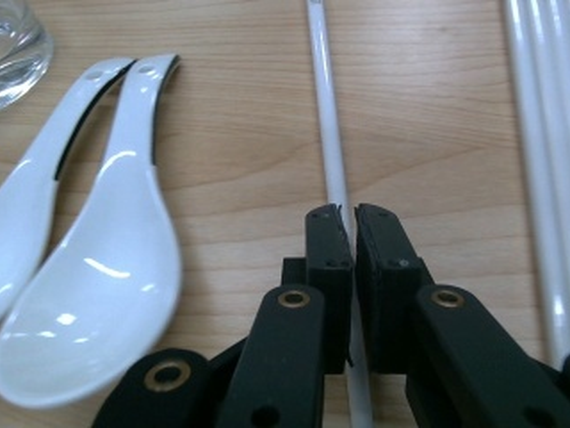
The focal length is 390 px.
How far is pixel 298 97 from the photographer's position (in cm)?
14.9

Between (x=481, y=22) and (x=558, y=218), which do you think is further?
(x=481, y=22)

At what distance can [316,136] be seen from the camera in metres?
0.138

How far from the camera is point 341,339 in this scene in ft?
0.249

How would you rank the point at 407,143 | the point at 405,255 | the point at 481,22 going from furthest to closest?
the point at 481,22 → the point at 407,143 → the point at 405,255

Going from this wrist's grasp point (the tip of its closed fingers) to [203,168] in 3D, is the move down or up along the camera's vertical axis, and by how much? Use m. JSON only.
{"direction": "up", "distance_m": 0.022}

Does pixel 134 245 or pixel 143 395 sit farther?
pixel 134 245

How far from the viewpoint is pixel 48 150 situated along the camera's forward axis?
136 millimetres

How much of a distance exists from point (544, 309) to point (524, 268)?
0.040 ft

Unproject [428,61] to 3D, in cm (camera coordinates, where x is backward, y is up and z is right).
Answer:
(-14.9, 6.0, 5.7)

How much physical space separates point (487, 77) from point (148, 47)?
0.144m

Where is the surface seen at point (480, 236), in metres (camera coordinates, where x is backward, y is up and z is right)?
(-0.110, -0.007, 0.058)

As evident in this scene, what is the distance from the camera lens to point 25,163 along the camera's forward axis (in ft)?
0.444

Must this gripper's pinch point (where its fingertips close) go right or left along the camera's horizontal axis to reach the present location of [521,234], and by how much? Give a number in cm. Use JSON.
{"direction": "right", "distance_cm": 5.1}

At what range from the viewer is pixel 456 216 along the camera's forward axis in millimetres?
114

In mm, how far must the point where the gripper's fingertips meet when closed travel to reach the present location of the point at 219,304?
41

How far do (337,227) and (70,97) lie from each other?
0.120m

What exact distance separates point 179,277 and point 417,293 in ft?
0.205

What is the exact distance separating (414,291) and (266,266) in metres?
0.055

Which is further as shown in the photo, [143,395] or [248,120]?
[248,120]

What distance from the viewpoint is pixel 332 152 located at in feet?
0.435

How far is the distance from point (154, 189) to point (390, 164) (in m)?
0.076

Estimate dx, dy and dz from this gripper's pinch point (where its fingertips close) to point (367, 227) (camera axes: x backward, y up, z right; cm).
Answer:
(2.5, 0.3, 0.1)

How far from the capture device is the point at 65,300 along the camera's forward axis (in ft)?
0.342

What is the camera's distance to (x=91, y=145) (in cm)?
15.1

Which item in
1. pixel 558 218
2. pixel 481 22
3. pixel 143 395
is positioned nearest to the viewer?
pixel 143 395

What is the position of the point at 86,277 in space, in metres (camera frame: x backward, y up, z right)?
(-0.108, -0.017, -0.053)
